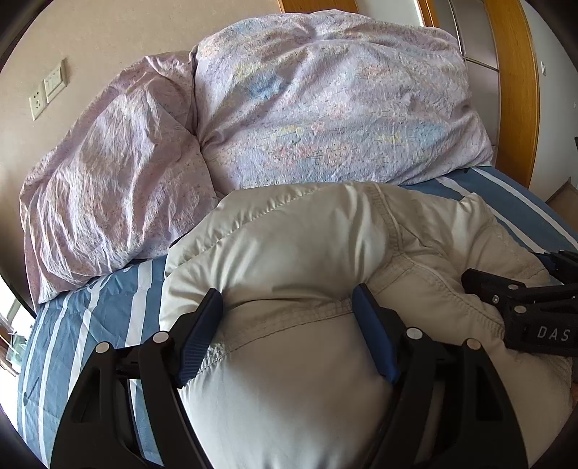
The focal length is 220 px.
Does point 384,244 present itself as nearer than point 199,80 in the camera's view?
Yes

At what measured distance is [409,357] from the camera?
0.201ft

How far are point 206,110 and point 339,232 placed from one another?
0.961 feet

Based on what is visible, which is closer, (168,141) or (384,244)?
(384,244)

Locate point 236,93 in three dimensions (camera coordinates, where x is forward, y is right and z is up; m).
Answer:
(0.268, -0.075, 0.202)

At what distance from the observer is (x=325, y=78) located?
0.857 ft

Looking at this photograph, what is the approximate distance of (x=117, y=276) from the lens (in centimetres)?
28.9

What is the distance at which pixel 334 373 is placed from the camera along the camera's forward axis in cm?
8.0

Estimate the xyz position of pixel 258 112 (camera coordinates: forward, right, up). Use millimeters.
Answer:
(292, -44, 181)

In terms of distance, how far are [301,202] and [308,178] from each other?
169 millimetres

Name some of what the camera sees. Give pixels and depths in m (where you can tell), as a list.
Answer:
- puffy beige jacket [307, 245]: 0.123 m
- blue striped bed sheet [90, 325]
- wall socket [47, 90]

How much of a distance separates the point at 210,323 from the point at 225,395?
3.6 centimetres

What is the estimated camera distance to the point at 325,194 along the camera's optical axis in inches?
5.58

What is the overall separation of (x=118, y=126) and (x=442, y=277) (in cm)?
43.0

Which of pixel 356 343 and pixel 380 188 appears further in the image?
pixel 380 188

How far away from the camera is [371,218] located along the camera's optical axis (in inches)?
5.14

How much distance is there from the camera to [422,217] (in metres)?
0.144

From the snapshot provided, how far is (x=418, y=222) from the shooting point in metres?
0.140
